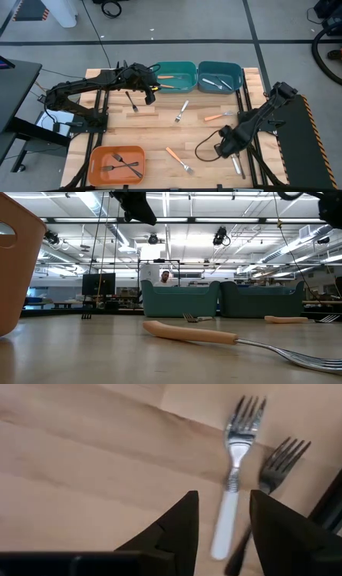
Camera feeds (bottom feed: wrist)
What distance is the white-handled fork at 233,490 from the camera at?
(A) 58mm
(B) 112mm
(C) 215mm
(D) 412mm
C

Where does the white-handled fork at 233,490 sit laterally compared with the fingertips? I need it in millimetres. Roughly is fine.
Right by 15mm

